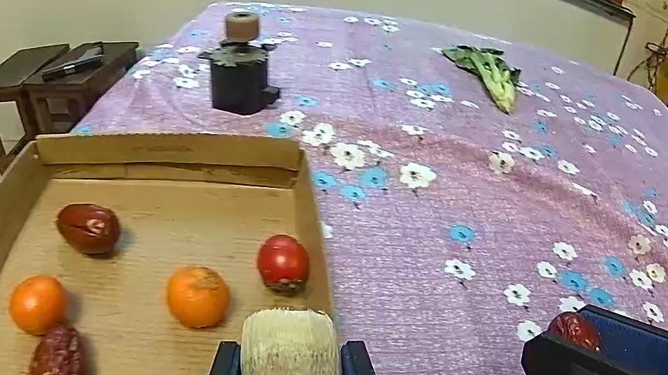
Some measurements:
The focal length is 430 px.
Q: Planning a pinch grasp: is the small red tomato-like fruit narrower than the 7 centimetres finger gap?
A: Yep.
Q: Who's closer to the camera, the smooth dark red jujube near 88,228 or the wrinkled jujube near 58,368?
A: The wrinkled jujube.
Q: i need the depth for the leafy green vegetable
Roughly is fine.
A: 48 centimetres.
